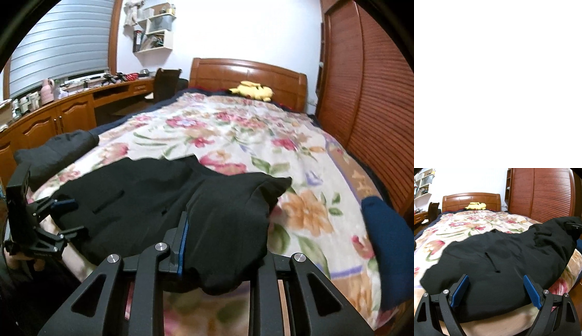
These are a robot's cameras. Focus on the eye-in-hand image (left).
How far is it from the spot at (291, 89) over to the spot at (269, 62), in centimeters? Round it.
39 cm
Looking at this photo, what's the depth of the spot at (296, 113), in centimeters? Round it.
127 cm
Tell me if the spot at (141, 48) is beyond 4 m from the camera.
No
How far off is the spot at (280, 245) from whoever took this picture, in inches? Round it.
9 in
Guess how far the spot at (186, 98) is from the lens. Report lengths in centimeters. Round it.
134 cm
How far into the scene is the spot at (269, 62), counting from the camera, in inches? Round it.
55 in
